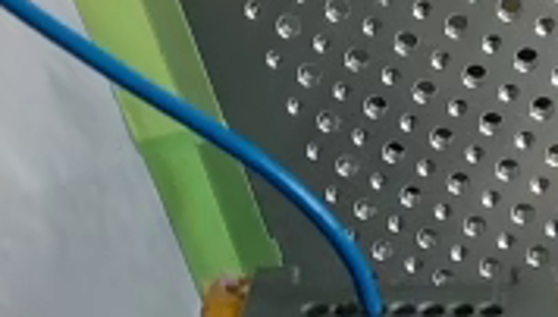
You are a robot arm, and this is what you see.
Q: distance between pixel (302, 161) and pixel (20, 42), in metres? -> Somewhere around 0.121 m.
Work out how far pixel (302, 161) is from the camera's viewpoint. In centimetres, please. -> Pixel (302, 161) sits about 37.9 cm away.
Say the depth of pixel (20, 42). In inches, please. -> Estimated at 15.3 in.
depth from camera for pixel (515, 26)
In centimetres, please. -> 33.6 cm.
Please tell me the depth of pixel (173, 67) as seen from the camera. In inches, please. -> Somewhere near 14.8 in.
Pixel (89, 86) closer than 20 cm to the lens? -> No.
